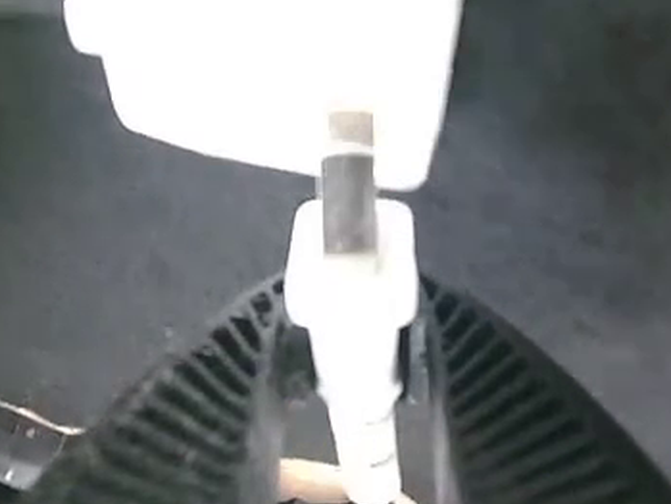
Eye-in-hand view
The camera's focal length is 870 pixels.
- What is the depth separation between the spot at (598, 324) and the spot at (68, 287), the farther of the two? I need it in centimeters. A rough figure will do. Spell it out.
- Three centimetres
- which one is more distant the spot at (618, 304) or the spot at (45, 316)
- The spot at (45, 316)
- What distance separates the spot at (68, 287) from the spot at (412, 329)? I need it in centimeters. A rough figure will do. Spell it out.
- Eleven centimetres
- How far is the spot at (308, 41) away from the spot at (485, 410)? I need it in centimeters. A rough figure will do. Spell it out.
- Five centimetres
- What's the z-distance of the spot at (412, 329) from the camera? I need it in centimeters. A rough figure will do. Spell it out.
- Twelve centimetres
- distance from the spot at (598, 324) to the spot at (45, 316)? I need it in centimeters. A rough figure will do. Spell it out.
- Thirteen centimetres
- The spot at (308, 41) is how far from the camera? I need it in centimeters. A rough figure will do. Spell it out.
- Twelve centimetres
- The spot at (485, 410) is how far from the camera? I need it in centimeters. A rough figure will do. Spell it out.
- Ten centimetres
